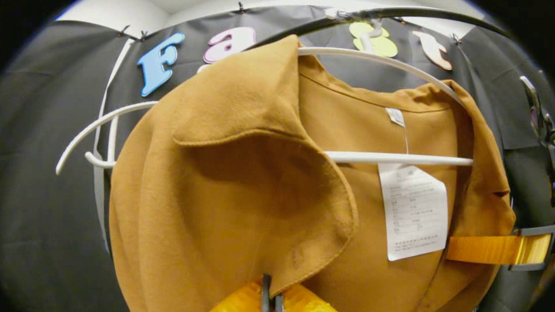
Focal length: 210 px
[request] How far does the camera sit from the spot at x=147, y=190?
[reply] Looks like 86 mm.
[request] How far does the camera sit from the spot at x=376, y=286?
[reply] Looks like 103 mm.
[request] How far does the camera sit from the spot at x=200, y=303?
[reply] Looks like 78 mm.
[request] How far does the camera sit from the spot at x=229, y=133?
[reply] Looks like 83 mm.
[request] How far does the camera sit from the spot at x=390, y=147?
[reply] Looks like 127 mm.
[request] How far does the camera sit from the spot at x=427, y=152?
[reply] Looks like 128 mm.
